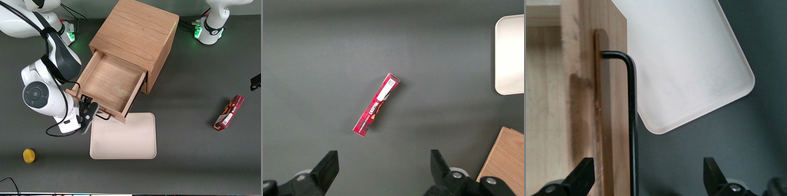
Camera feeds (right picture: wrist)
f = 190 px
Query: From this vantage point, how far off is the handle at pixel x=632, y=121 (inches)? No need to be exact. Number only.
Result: 7
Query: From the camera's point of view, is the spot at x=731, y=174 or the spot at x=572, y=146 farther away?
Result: spot at x=731, y=174
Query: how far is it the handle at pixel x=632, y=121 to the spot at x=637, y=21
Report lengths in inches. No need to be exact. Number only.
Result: 13
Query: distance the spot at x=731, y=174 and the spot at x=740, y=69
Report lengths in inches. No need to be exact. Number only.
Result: 10
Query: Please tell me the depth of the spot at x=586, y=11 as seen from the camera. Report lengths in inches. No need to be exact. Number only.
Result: 6
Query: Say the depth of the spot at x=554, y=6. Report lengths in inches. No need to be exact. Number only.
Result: 6
